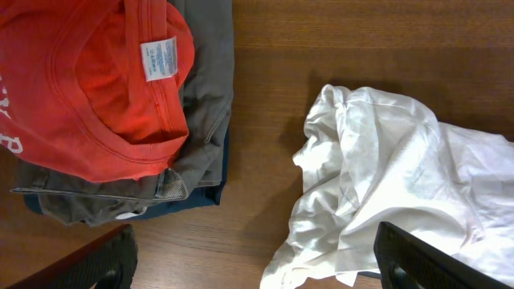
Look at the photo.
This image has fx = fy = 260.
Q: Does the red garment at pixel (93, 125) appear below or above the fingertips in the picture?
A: above
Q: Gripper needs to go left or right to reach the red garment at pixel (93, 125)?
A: left
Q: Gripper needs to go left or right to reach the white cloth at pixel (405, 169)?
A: right
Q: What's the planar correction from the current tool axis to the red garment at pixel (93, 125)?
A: left 15.7 centimeters, down 2.0 centimeters
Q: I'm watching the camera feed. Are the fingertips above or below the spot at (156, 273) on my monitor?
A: above
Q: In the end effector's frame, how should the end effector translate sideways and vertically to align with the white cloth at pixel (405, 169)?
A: right 14.6 centimeters, down 6.2 centimeters
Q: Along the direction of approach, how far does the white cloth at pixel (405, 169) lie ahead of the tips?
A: 14.8 centimeters
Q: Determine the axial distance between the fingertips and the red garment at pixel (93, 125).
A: 15.9 centimeters
